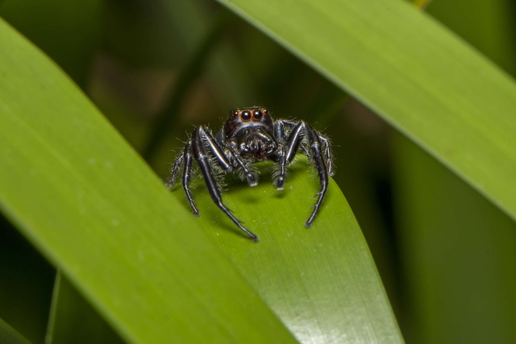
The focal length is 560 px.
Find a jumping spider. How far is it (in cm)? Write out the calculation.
Position in the image: (250, 148)
Edge pixels: (174, 164), (330, 147)
Size in pixels = √((330 - 174)² + (164 - 147)²) = 157 px
Physical size ≈ 1.2 cm
Depth = focal length × physical size / size in pixels = 560 × 1.2 / 157 = 4.3 cm
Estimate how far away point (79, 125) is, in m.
0.027
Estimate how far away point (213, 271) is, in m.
0.026
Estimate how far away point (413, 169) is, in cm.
4.9
